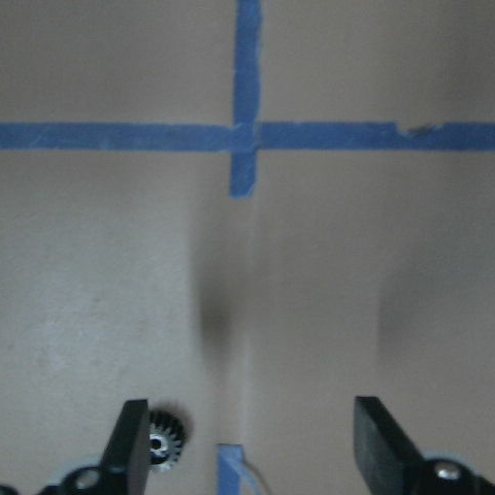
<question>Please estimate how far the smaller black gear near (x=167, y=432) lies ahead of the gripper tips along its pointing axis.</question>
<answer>3.1 cm</answer>
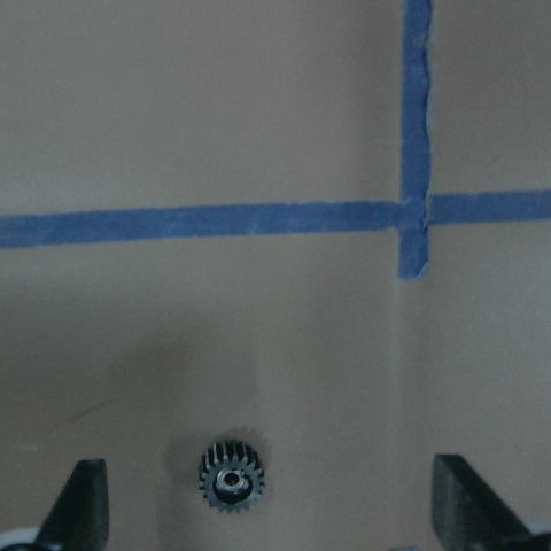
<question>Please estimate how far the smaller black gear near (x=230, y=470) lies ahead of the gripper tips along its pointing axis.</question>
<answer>1.6 cm</answer>
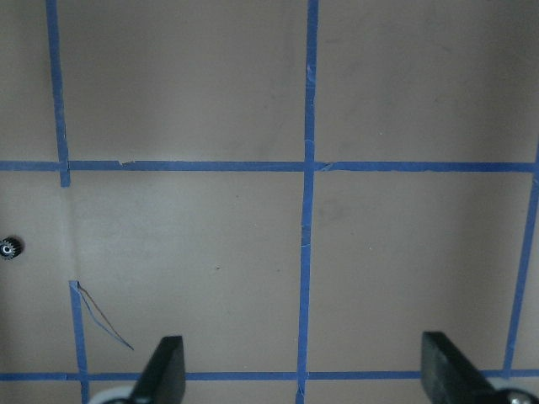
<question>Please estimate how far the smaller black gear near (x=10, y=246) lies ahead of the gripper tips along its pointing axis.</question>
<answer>24.1 cm</answer>
